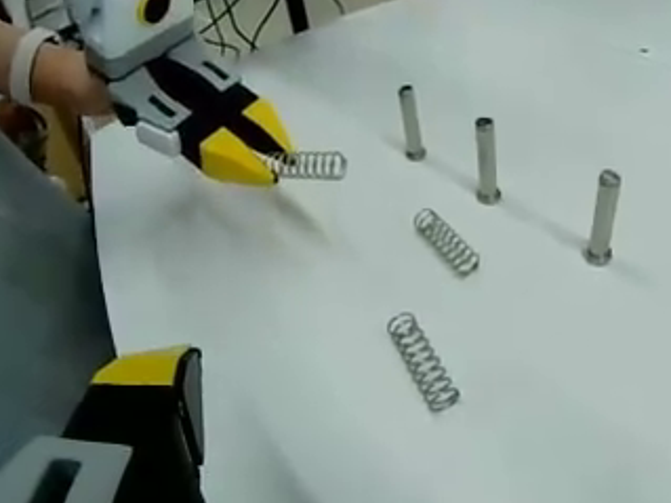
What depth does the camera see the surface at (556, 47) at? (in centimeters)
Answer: around 43.4 cm
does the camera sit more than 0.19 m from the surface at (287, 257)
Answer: yes
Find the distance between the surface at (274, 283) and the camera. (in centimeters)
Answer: around 28.0 cm
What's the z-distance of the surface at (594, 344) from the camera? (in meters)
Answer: around 0.188 m
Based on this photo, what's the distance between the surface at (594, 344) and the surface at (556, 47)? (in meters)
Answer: around 0.400 m
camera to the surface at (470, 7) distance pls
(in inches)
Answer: around 23.8 in
